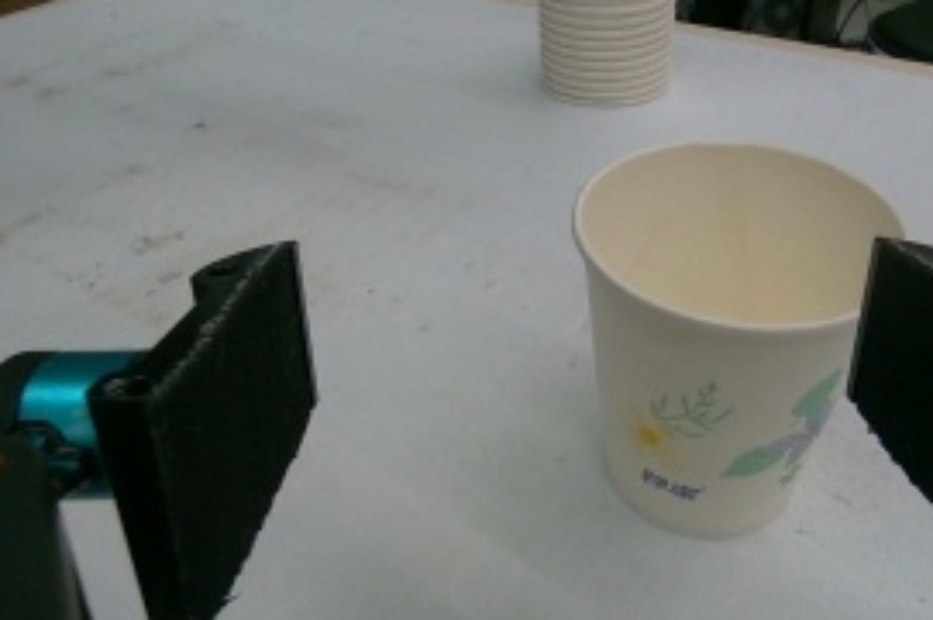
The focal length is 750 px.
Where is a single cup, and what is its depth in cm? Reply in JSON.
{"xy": [731, 359], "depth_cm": 14.4}
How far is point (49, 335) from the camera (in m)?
0.269
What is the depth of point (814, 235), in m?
0.185
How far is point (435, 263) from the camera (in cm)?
29.2
